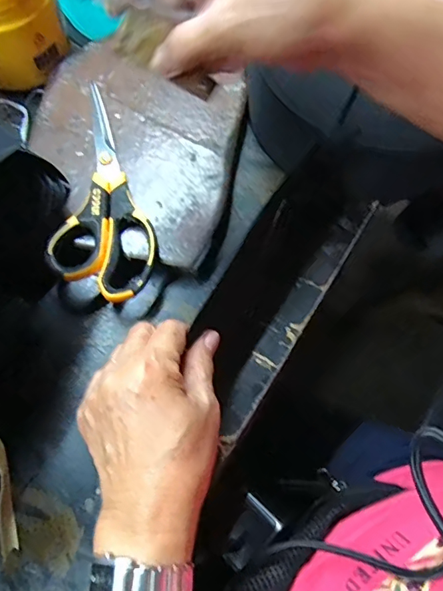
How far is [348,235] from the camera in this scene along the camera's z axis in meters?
0.41

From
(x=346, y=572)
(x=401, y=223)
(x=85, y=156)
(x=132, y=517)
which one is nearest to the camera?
(x=132, y=517)

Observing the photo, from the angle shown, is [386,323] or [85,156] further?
[386,323]

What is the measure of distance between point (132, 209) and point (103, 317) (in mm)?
87

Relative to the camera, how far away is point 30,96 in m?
0.44

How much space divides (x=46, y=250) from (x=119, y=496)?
0.19 meters

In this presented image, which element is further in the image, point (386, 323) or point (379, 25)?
point (386, 323)

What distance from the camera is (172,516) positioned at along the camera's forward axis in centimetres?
24.0

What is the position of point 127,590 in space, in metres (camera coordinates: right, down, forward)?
(-0.046, 0.143, 0.222)

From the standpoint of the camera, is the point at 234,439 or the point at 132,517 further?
the point at 234,439

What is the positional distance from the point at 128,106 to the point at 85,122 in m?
0.04

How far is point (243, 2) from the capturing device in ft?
0.81

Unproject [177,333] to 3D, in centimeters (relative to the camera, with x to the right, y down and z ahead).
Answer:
(-2.7, 2.4, 28.8)

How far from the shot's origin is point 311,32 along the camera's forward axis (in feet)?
0.83

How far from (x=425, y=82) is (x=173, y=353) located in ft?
0.67

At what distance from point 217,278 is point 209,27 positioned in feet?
0.59

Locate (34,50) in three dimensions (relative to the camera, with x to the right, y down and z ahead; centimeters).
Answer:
(-16.1, -20.9, 41.5)

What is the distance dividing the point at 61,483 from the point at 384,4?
1.121 ft

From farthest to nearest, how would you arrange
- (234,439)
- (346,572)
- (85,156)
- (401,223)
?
(401,223) > (85,156) > (234,439) > (346,572)

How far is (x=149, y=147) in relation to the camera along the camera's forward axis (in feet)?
1.34

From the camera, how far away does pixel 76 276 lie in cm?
34.7

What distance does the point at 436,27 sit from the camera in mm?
249

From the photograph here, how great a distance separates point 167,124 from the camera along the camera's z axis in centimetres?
41.9
